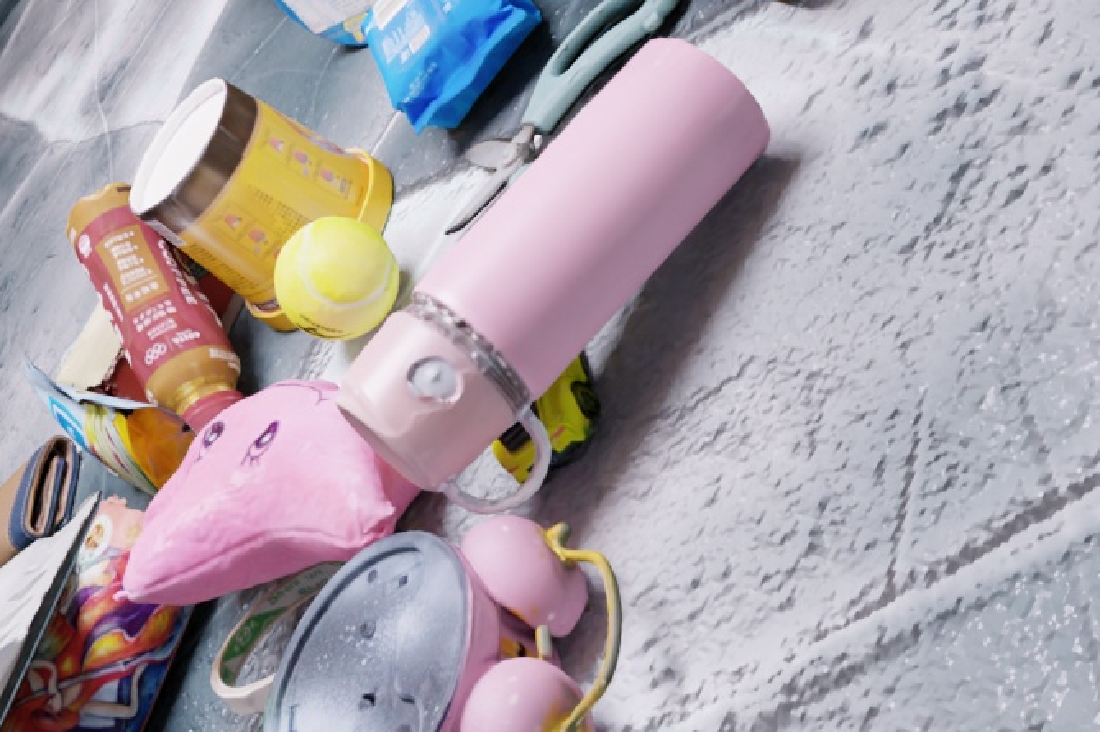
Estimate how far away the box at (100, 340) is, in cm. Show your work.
Opposite edges: (67, 387), (206, 270)
True span parallel to the image plane ≈ 11.7 cm
Span in pixels = √((206 - 67)² + (387 - 270)²) = 182 px
Focal length ≈ 1510 px
Distance from the camera = focal length × true span / span in pixels = 1510 × 11.7 / 182 = 97.1 cm
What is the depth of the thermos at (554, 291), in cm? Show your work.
Opposite edges: (730, 70), (377, 453)
True span parallel to the image plane ≈ 20.5 cm
Span in pixels = √((730 - 377)² + (453 - 70)²) = 521 px
Distance from the camera = focal length × true span / span in pixels = 1510 × 20.5 / 521 = 59.4 cm
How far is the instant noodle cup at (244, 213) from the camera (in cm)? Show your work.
Opposite edges: (203, 82), (381, 233)
True span parallel to the image plane ≈ 13.6 cm
Span in pixels = √((381 - 203)² + (233 - 82)²) = 233 px
Distance from the camera = focal length × true span / span in pixels = 1510 × 13.6 / 233 = 88.1 cm
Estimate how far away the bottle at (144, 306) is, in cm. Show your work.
Opposite edges: (97, 191), (210, 420)
True span parallel to the image plane ≈ 14.9 cm
Span in pixels = √((210 - 97)² + (420 - 191)²) = 255 px
Distance from the camera = focal length × true span / span in pixels = 1510 × 14.9 / 255 = 88.2 cm
